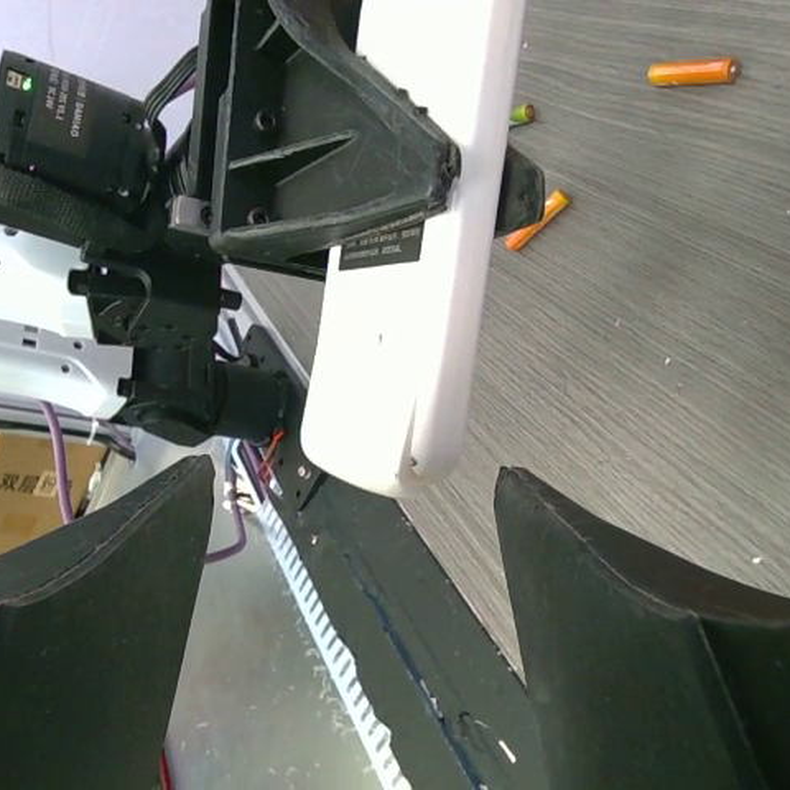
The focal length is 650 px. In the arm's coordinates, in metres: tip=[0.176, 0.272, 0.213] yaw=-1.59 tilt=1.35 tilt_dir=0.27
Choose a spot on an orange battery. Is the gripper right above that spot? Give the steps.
Orange battery: pixel (718, 69)
Spot straight below the gripper: (372, 476)
Offset right in the image ≈ 0.040 m
Offset up in the image ≈ 0.208 m
Image right, in the arm's axes = (cos(yaw), sin(yaw)) = (cos(-1.59), sin(-1.59)) = (-0.019, -1.000)
Image up, in the arm's axes = (-sin(yaw), cos(yaw)) = (1.000, -0.019)
Move = offset right · image right + offset up · image up = 0.040 · (-0.019, -1.000) + 0.208 · (1.000, -0.019) = (0.207, -0.044) m
New position = tip + move = (0.176, 0.272) + (0.207, -0.044) = (0.383, 0.228) m
Length of the move = √(0.207² + (-0.044)²) = 0.212 m
Lined up (within 0.02 m)? 0.212 ≥ 0.02, so no
